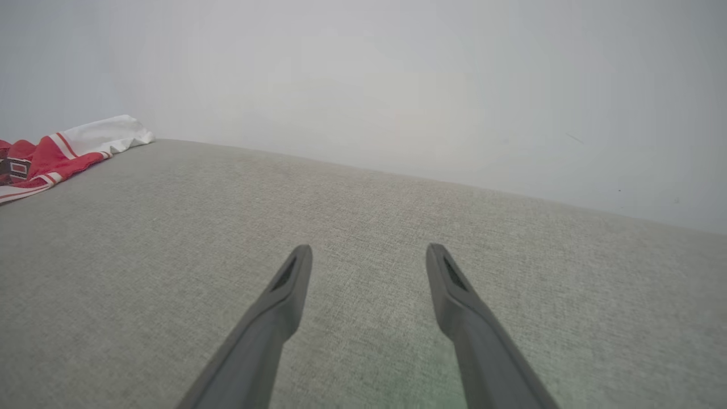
<question>how far away is the pale wall near x=397, y=84 from the camera in this shot
Use m. Tell me briefly.</question>
<answer>0.400 m.</answer>
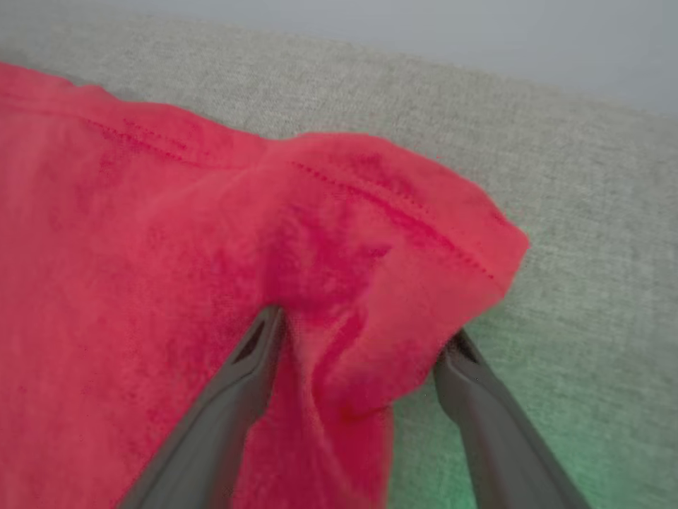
<question>how far away is the point at x=537, y=377 from the camera in this shot
Use m. Tell me briefly.</question>
<answer>0.112 m.</answer>
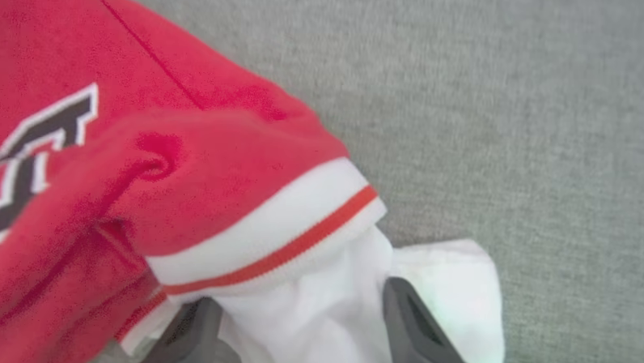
<question>how far away is the garment near x=17, y=133 from the camera in this shot
Use m. Tell me briefly.</question>
<answer>0.116 m.</answer>
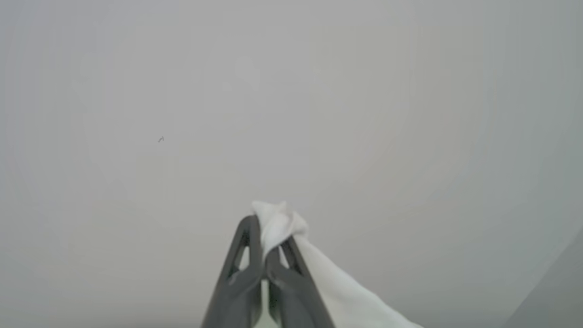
<question>how far away is the point at x=363, y=155 from the camera in this shot
Use m. Tell me briefly.</question>
<answer>0.447 m.</answer>
